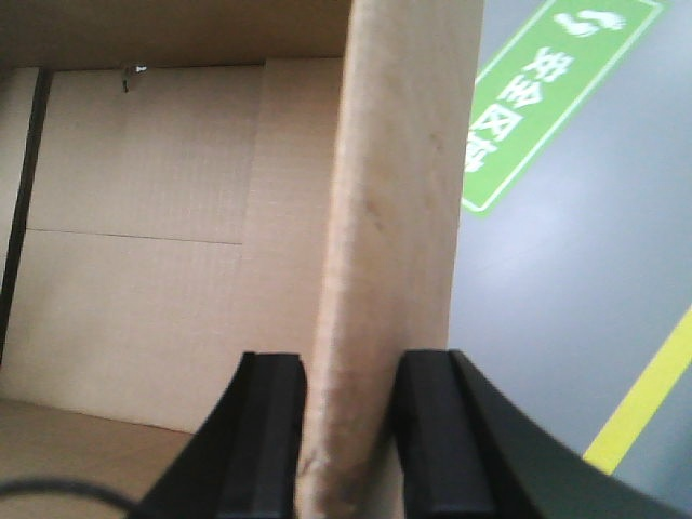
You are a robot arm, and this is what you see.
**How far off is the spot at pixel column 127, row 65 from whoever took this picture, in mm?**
Roughly 353 mm.

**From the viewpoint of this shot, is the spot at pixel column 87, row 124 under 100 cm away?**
yes

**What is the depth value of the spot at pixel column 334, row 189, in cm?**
Maybe 10.1 cm.

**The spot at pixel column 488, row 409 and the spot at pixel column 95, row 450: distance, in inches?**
Roughly 12.3 in in a straight line.

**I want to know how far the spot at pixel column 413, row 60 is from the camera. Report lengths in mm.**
About 109 mm from the camera.

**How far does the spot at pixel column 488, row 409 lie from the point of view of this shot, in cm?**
It's roughly 8.9 cm from the lens.

